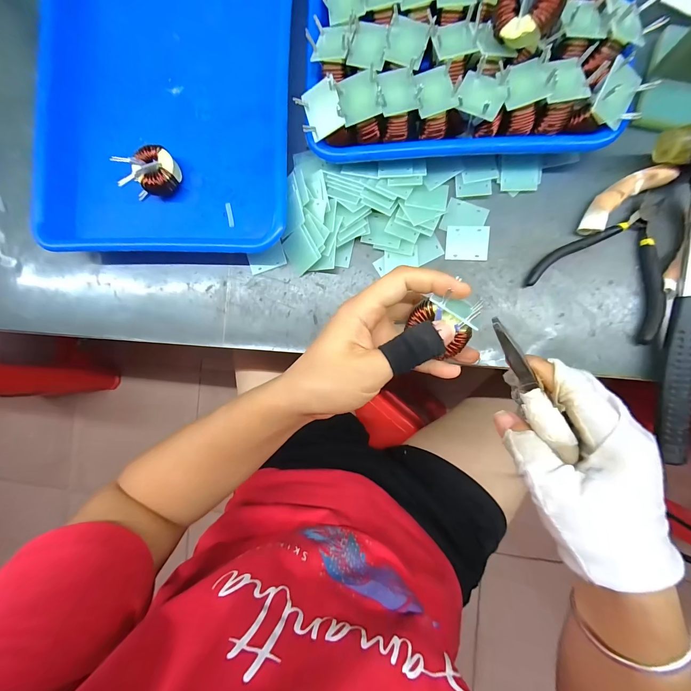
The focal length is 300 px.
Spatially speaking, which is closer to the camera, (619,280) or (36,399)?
(619,280)

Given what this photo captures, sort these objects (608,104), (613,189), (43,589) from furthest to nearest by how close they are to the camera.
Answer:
1. (613,189)
2. (608,104)
3. (43,589)

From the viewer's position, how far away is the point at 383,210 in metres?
0.259

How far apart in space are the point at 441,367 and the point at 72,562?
26.1 centimetres

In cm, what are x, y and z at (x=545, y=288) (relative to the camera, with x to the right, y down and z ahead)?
(17.0, -4.9, 25.6)

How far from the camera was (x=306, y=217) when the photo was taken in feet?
0.861

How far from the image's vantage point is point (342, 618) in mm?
209

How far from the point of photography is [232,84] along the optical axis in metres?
0.284

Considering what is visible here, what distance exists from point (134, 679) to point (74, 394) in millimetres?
1263

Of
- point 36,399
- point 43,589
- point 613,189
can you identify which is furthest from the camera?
point 36,399

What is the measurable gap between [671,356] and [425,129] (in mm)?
258

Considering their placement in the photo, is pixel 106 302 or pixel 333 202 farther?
pixel 106 302

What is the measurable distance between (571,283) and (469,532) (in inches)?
14.07

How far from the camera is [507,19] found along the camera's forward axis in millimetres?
205

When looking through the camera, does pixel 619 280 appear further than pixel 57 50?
No

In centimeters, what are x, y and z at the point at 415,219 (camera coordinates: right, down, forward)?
(5.9, -10.7, 25.7)

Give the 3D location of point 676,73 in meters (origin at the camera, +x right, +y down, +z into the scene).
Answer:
(0.256, -0.210, 0.233)

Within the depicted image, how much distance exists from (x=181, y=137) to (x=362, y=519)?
425 millimetres

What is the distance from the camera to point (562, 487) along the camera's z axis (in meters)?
0.168

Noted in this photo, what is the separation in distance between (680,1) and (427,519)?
1.811 feet

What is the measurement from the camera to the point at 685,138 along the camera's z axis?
21.1cm

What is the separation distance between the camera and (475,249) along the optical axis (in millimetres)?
260

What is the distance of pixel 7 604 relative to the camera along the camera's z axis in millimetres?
159
